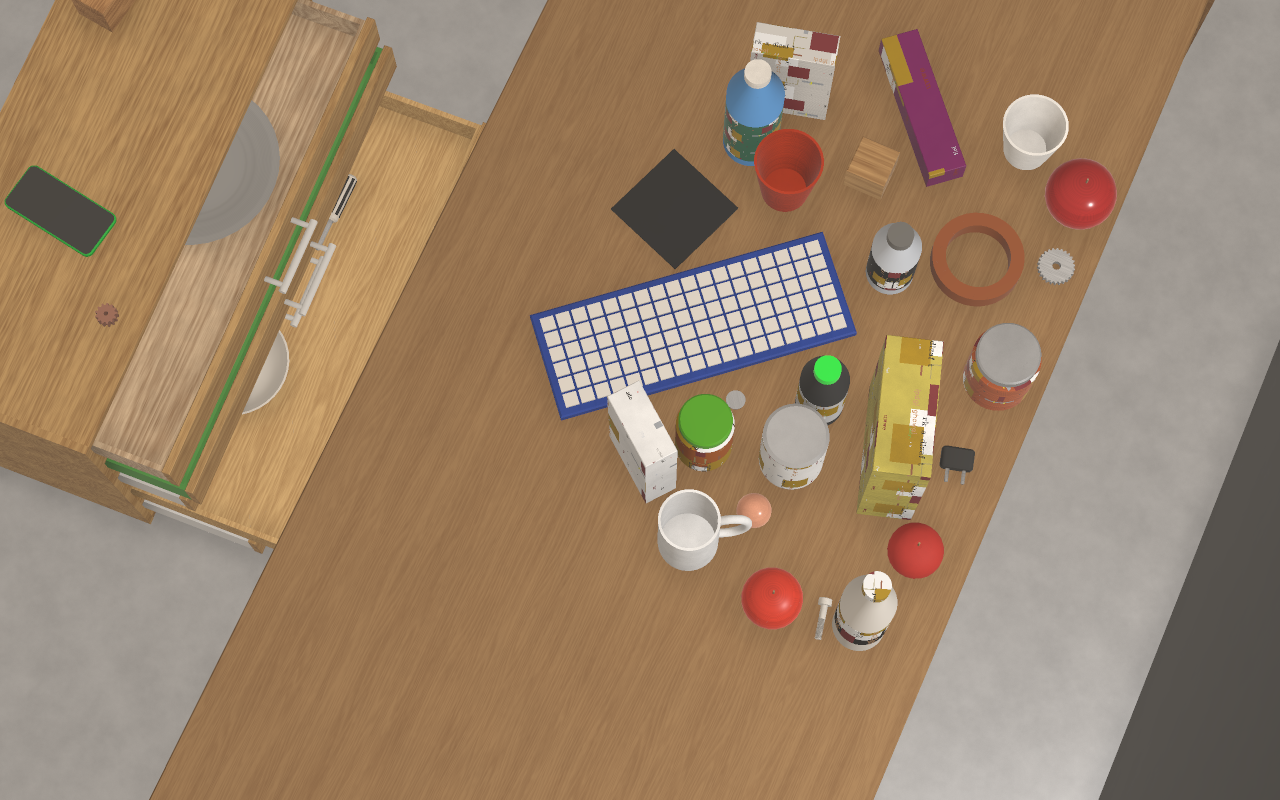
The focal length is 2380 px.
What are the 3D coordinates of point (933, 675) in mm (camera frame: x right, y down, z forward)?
(441, 414, 3580)

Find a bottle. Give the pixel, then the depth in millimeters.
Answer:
(864, 611), 2520 millimeters

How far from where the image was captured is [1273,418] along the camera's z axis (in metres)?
3.420

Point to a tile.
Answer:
(674,208)

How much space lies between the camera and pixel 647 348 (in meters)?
2.759

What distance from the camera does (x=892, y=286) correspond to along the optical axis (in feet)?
9.068

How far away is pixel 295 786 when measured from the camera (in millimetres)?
2643

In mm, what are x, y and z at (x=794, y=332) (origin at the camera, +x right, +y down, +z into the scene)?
(179, -78, 2763)

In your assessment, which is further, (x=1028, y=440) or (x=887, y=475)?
(x=1028, y=440)

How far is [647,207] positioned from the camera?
281.9 centimetres

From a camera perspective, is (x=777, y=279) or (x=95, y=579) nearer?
(x=777, y=279)

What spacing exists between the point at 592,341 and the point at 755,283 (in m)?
0.202

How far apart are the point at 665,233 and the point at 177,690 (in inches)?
48.46

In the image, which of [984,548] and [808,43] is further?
[984,548]

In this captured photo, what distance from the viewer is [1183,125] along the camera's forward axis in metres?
3.814

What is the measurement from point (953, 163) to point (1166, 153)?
111.6 centimetres

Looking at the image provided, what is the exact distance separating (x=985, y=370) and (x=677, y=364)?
13.99 inches

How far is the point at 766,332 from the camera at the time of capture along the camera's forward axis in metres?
2.763

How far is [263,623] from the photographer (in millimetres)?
2692
